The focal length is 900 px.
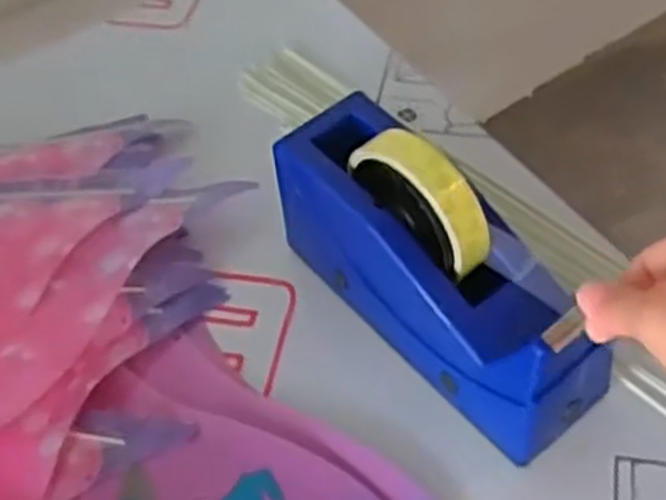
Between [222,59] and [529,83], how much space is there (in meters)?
0.789

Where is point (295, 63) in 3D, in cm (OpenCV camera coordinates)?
(-2.8, -14.1, 68.1)

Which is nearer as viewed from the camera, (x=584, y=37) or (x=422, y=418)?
(x=422, y=418)

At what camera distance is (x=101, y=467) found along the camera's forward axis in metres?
0.496

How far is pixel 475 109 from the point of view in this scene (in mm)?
1378

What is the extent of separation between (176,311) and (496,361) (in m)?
0.210

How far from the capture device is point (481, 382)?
1.453 feet

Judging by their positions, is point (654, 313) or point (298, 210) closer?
point (654, 313)

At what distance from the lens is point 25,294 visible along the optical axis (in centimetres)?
53.2

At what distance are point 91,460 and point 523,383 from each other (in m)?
0.239

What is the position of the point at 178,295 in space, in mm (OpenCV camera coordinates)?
(-94, 28, 556)

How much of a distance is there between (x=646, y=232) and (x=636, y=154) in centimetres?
11.5

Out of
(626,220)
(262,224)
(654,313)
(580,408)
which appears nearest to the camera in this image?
(654,313)

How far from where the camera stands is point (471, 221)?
0.444 m

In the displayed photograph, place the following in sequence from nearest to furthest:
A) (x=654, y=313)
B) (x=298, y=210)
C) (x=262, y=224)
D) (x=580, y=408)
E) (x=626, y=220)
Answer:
1. (x=654, y=313)
2. (x=580, y=408)
3. (x=298, y=210)
4. (x=262, y=224)
5. (x=626, y=220)

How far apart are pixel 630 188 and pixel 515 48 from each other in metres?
0.279

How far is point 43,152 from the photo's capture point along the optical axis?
619 mm

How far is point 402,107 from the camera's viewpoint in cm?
64.9

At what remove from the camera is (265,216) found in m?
0.591

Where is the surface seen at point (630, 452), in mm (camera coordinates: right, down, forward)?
(156, 107, 469)

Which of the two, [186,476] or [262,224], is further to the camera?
[262,224]

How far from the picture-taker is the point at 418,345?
486mm

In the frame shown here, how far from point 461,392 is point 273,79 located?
304 mm
